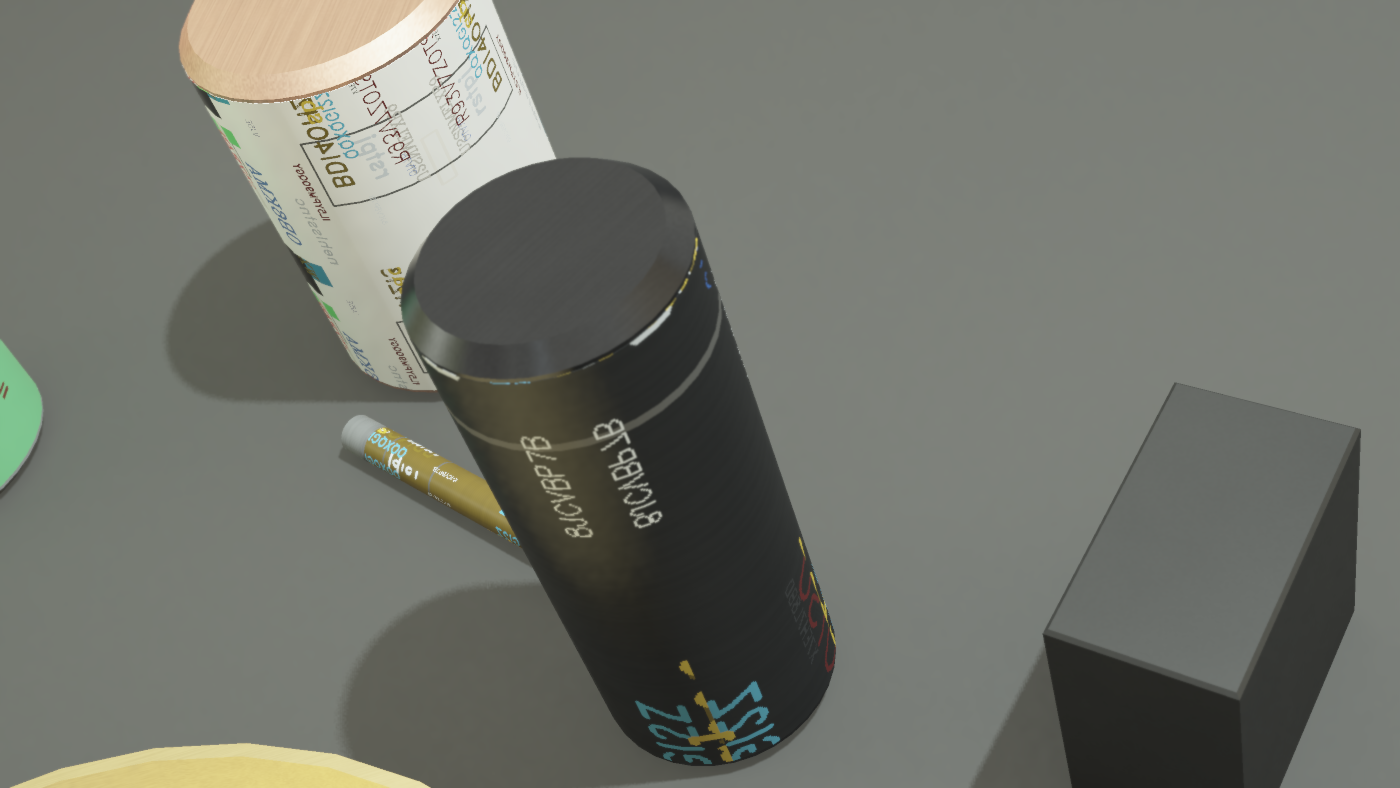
**closest to cam between the spot at pixel (707, 413) and the can located at (363, 138)?
A) the can located at (363, 138)
B) the spot at pixel (707, 413)**
B

**Find the distance between the box located at (1209, 599) and the camera.
A) 0.311 m
B) 0.540 m
C) 0.179 m**
A

**Going by depth from the camera, is the spot at pixel (722, 339) the nearer one relative to the spot at pixel (420, 366)?
A) No
B) Yes**
B

